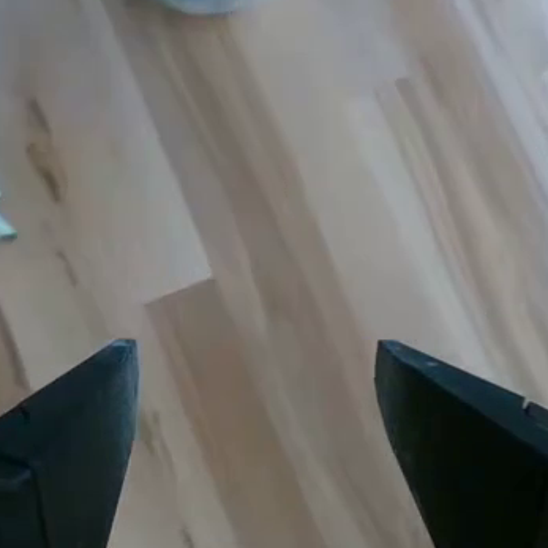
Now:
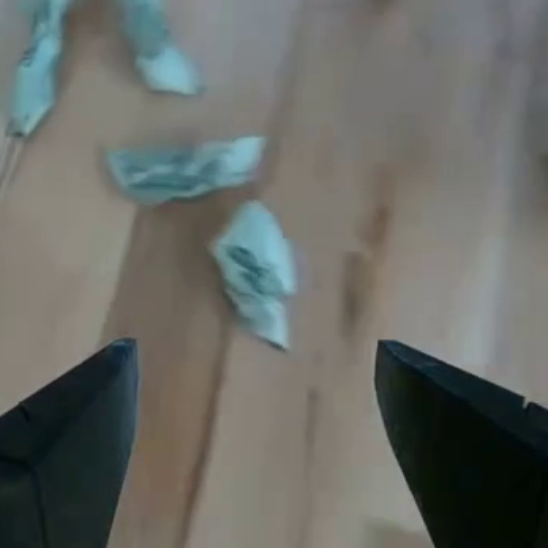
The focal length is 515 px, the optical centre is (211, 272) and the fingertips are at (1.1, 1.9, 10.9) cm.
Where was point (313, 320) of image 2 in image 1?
[27, 202]
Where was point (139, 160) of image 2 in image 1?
out of view
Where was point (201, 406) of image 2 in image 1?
out of view
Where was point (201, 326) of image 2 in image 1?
out of view
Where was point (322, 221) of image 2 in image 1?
out of view
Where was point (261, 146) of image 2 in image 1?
out of view
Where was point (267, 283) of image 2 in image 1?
out of view
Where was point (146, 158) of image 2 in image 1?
out of view
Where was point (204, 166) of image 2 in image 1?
out of view
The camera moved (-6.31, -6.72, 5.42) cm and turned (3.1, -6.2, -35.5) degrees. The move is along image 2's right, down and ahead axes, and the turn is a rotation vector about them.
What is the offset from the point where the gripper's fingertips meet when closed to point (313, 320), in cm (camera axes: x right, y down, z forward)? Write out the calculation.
In image 1: (27, 202)
Lens distortion: small
Without the rotation = (27, 202) rotated by (-3.1, 6.2, 35.5) degrees = (149, 156)
Parallax in x = 149 − 313 = -164 px
Pixels from centre = 149 − 211 = -62 px
Depth = (focal length × move right − pixels from centre × move ahead) / parallax = (515 × (-6.31) − (-62) × 5.42) / (-164) = (-3249.65 − (-336.04)) / (-164) = -2913.61 / (-164) = 17.8 cm
Right of the camera = (x − centre x) × depth / focal length = (313 − 211) × 17.8 / 515 = 3.5 cm
Down from the camera = (y − centre y) × depth / focal length = (320 − 272) × 17.8 / 515 = 1.7 cm
Offset = (right, down, depth) − fingertips = (3.5, 1.7, 17.8) − (1.1, 1.9, 10.9) = (2.4, -0.2, 6.9) cm
Between the fingers? no
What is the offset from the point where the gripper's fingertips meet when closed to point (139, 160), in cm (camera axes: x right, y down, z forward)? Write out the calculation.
In image 1: out of view, so can't triangulate
Estimated depth ≈ 17.4 cm
Right of the camera = (x − centre x) × depth / focal length = (139 − 211) × 17.4 / 515 = -2.4 cm
Down from the camera = (y − centre y) × depth / focal length = (160 − 272) × 17.4 / 515 = -3.8 cm
Offset = (right, down, depth) − fingertips = (-2.4, -3.8, 17.4) − (1.1, 1.9, 10.9) = (-3.5, -5.7, 6.5) cm
Between the fingers? no
